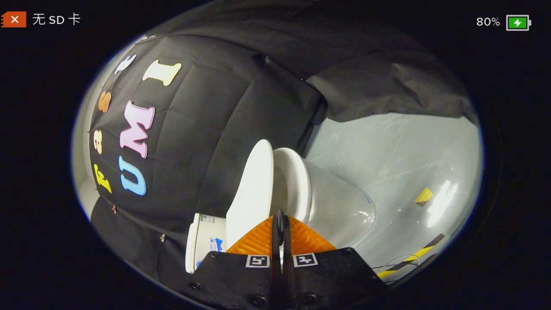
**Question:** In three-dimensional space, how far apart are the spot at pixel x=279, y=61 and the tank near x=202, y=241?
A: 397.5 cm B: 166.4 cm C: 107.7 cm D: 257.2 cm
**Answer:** C

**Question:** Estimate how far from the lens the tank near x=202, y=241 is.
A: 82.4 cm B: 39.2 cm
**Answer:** B

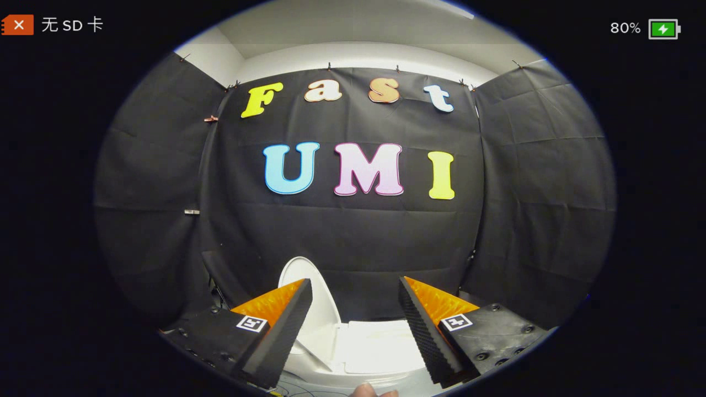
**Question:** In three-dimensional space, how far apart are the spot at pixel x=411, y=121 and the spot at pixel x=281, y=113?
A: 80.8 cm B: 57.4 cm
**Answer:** A

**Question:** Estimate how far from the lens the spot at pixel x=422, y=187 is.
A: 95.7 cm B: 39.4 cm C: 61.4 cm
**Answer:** A

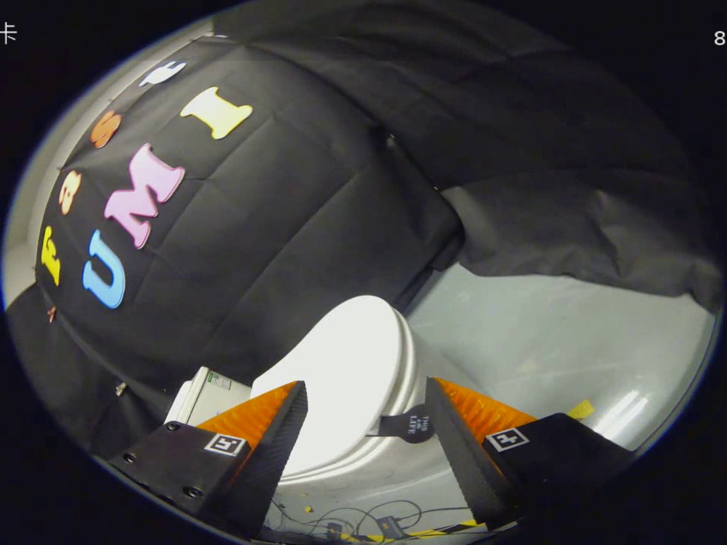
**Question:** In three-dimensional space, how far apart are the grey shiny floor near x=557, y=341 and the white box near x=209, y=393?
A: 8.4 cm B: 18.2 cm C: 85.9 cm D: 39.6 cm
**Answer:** C

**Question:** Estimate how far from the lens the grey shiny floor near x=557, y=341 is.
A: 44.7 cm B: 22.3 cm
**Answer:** A

